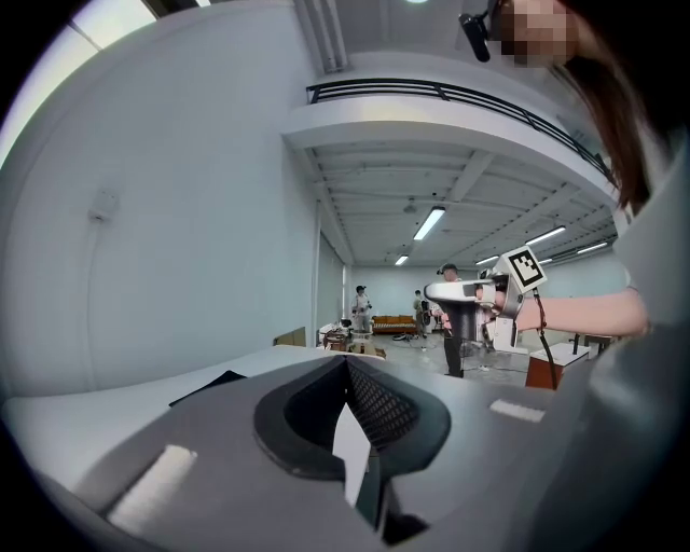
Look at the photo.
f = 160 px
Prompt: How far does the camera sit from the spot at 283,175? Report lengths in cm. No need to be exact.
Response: 125 cm

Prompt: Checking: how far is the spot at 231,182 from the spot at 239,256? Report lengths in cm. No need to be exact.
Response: 41 cm

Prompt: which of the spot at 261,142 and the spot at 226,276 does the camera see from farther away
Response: the spot at 261,142

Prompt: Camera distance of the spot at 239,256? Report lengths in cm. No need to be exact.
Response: 82 cm

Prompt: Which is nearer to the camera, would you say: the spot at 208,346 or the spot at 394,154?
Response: the spot at 208,346

